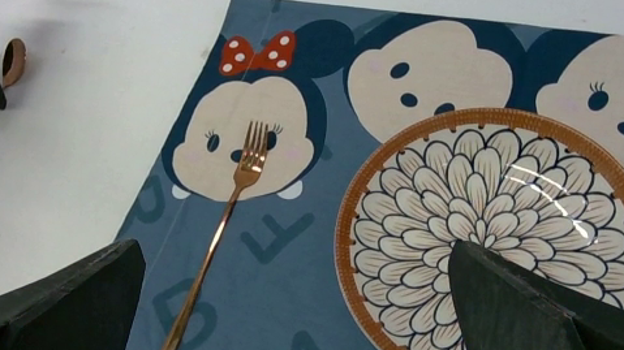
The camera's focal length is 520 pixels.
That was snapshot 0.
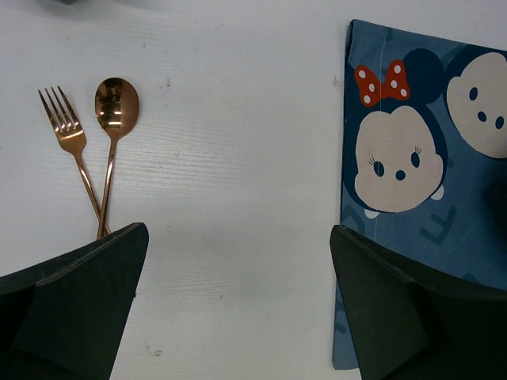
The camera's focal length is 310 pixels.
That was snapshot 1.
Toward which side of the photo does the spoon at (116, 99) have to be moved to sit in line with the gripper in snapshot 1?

Right.

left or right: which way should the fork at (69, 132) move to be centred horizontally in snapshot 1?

Right.

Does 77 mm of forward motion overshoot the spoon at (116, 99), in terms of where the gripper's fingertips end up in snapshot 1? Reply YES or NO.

NO.

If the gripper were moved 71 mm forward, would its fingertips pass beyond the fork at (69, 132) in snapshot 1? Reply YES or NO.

NO.

